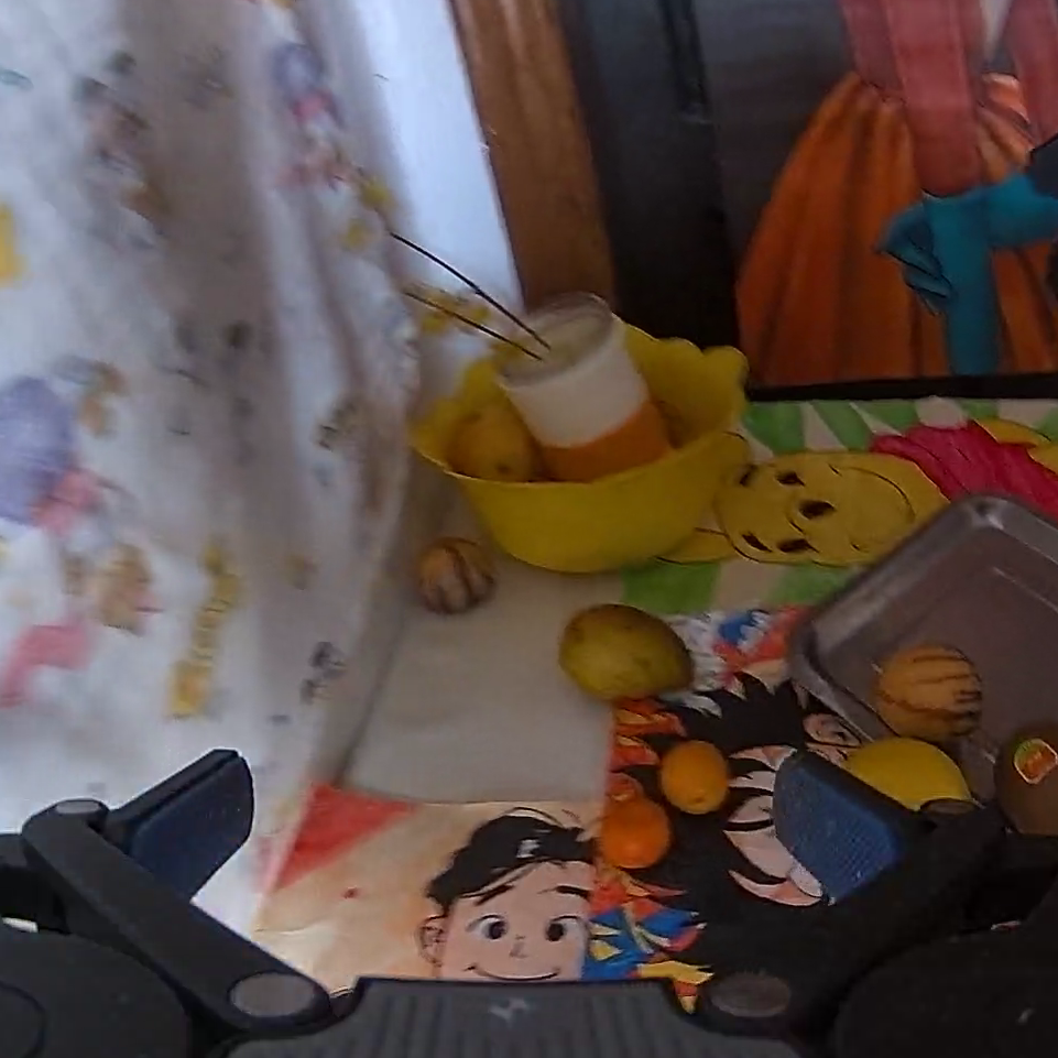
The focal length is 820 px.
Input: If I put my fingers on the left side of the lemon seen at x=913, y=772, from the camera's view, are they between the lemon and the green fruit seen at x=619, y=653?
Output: yes
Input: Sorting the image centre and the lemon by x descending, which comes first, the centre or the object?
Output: the object
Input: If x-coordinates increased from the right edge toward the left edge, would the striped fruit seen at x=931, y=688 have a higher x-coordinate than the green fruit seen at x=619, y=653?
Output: no
